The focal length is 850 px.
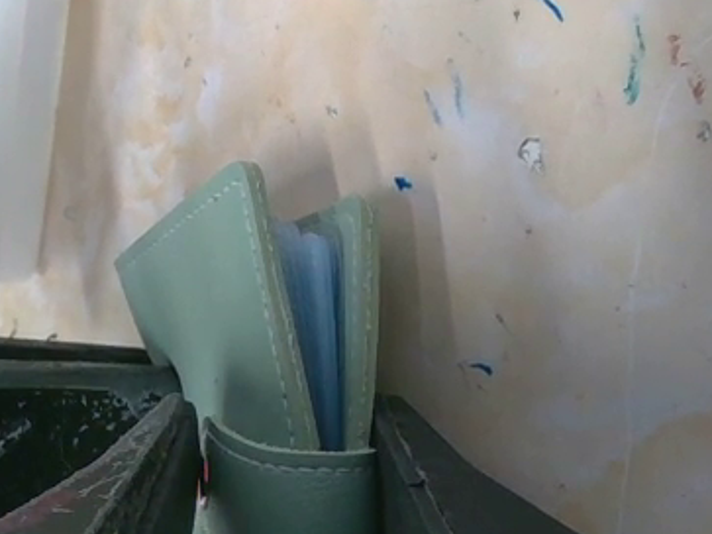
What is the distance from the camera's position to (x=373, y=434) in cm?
13.6

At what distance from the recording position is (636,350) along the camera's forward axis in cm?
12.0

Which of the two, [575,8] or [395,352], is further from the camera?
[395,352]

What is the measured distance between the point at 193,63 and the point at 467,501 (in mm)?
128

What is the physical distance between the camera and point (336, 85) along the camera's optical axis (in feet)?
0.519

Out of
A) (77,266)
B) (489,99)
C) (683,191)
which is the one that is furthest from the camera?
(77,266)

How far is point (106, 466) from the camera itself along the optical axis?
0.344 ft

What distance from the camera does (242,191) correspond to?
0.142 m

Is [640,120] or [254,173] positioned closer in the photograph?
[640,120]

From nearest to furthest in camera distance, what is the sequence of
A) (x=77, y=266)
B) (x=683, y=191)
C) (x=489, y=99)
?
(x=683, y=191) → (x=489, y=99) → (x=77, y=266)

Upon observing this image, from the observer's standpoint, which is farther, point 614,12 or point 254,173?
point 254,173

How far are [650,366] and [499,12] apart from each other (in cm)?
5.8

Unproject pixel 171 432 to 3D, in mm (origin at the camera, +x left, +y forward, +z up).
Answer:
(27, 121, -24)

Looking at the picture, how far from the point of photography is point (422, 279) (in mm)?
146

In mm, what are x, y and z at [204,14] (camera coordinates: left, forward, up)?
(33, 185, 55)

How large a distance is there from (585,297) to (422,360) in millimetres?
33

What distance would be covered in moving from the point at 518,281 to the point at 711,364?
31 mm

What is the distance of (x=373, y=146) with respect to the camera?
0.501ft

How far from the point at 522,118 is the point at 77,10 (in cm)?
14.4

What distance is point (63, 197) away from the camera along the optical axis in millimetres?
236

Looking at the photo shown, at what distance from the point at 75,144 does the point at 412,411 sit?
13.9 cm

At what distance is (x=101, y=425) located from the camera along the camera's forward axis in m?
0.172

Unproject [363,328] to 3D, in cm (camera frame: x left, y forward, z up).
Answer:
(-0.1, 13.4, -1.0)
